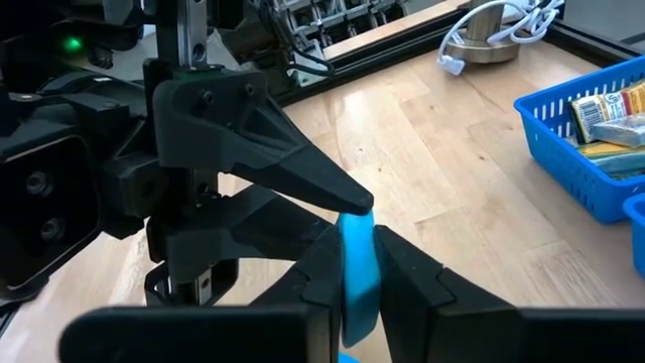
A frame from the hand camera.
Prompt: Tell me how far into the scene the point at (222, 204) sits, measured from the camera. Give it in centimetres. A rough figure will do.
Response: The camera is 15 centimetres from the point at (222, 204).

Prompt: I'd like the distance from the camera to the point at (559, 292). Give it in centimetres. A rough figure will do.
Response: I'd say 21 centimetres.

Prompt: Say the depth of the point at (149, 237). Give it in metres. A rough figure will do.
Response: It's 0.15 metres away.

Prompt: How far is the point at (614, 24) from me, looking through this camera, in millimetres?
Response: About 1810 millimetres.

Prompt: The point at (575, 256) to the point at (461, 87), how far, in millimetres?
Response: Looks like 251 millimetres.

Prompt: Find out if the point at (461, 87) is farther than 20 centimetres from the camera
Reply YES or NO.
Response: YES.

